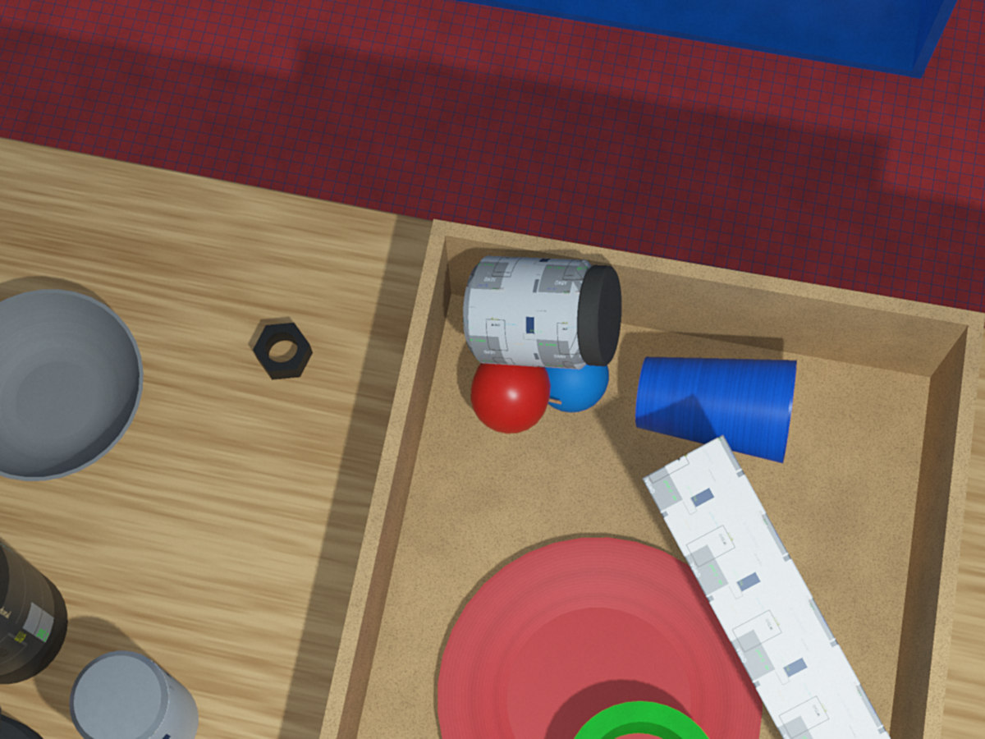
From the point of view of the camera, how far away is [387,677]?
1.249 meters

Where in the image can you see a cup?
[719, 401]

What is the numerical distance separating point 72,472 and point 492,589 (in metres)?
0.322

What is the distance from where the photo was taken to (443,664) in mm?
1233

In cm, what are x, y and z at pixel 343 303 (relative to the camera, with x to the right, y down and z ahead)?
(-11.8, -5.2, 134.7)

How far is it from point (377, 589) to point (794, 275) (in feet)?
3.767

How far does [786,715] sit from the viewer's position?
1064 mm

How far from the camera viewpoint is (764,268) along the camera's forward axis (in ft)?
7.276

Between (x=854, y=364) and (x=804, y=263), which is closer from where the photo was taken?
(x=854, y=364)

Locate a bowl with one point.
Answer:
(63, 383)

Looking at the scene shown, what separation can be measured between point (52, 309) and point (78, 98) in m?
1.068

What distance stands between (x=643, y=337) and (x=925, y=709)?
1.198ft

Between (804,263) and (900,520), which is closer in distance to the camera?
(900,520)

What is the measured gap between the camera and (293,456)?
4.289 ft

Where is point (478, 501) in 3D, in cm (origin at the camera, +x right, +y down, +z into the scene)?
(-1.1, 10.0, 129.1)

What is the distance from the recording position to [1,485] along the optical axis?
1.303 meters

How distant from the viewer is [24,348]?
1328 mm

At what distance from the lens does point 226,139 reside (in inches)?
90.08

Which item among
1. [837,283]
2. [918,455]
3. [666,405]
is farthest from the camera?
[837,283]
